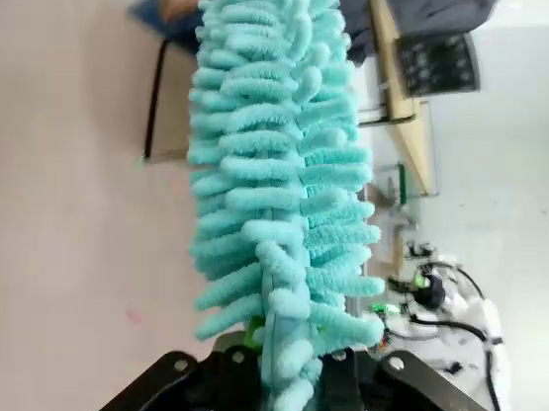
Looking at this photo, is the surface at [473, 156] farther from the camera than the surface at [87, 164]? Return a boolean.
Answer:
true
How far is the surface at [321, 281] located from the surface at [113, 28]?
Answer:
495 millimetres
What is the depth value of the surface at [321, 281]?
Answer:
105 millimetres
